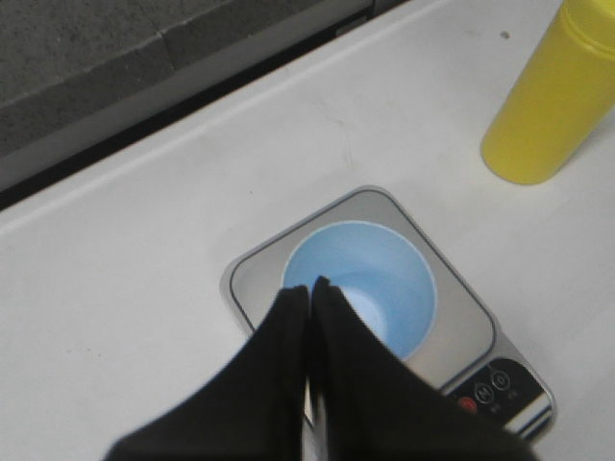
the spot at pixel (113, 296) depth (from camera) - 0.35 meters
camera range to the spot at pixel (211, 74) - 0.42 meters
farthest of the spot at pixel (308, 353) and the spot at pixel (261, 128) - The spot at pixel (261, 128)
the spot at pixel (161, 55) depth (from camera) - 0.35 meters
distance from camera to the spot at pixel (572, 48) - 0.27 meters
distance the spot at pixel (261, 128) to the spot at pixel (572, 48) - 0.24 meters
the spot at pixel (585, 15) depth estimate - 0.26 meters
